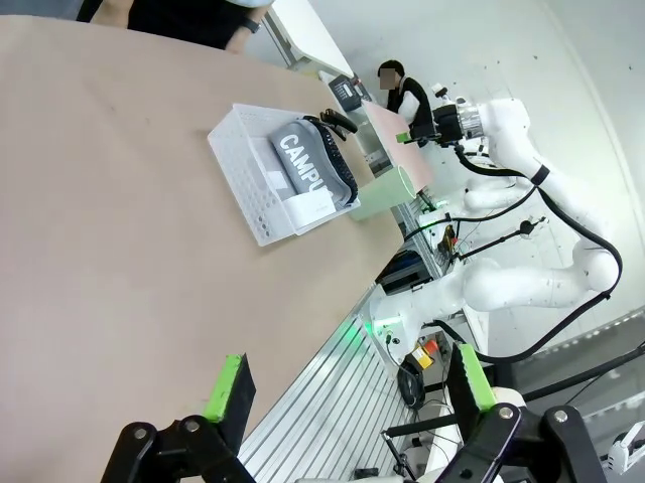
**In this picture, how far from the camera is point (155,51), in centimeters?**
about 49.3 cm

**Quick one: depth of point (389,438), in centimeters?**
about 69.9 cm

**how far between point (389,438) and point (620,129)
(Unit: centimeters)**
about 296.1 cm

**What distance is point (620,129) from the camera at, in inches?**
about 82.8 in

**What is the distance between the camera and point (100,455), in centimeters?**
about 23.8 cm

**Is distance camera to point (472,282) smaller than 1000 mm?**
yes

